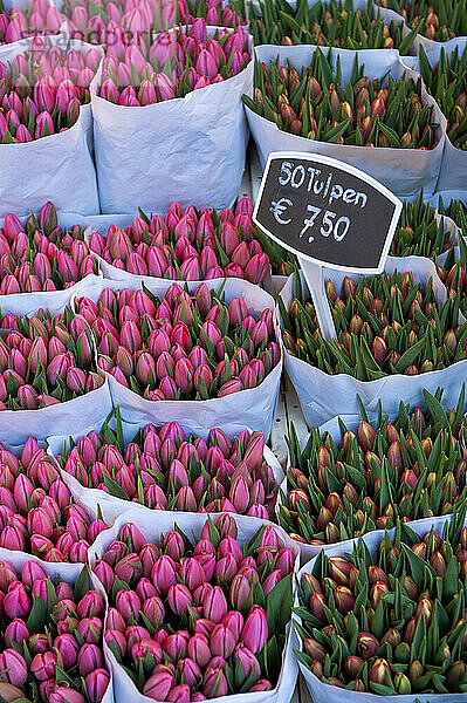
The black chalkboard sign near (327, 211) lies at a distance from the tulip bouquet near (176, 469) of about 1.2 feet.
The camera sees the tulip bouquet near (176, 469) at a depth of 5.0 feet.
The camera sees the black chalkboard sign near (327, 211) at a depth of 5.2 feet.
Taking depth into account, the spot at (68, 581) and the spot at (100, 449) are 0.7 feet apart.
From the lens, the spot at (68, 581) is about 4.8 feet away.
